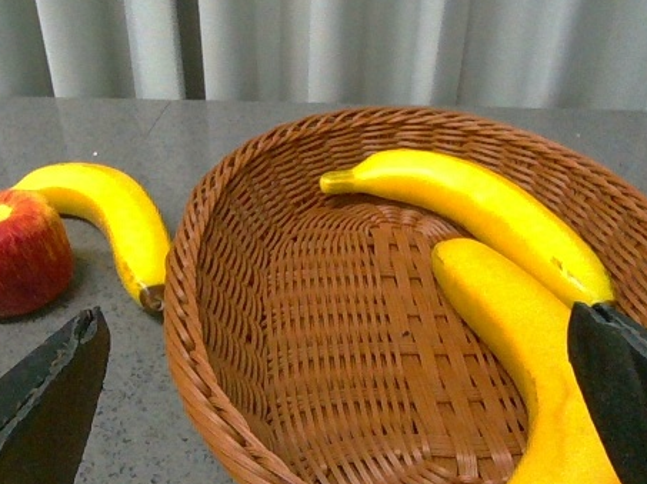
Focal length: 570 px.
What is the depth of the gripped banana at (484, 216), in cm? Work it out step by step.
True size: about 16.4 cm
Edges: (363, 160), (606, 273)
Size in pixels = sqrt((606 - 363)^2 + (273 - 160)^2) = 268 px
Depth = focal length * true size / size in pixels = 570 * 16.4 / 268 = 34.9 cm
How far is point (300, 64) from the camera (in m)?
0.630
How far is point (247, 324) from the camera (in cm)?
29.4
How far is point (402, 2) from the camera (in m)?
0.598
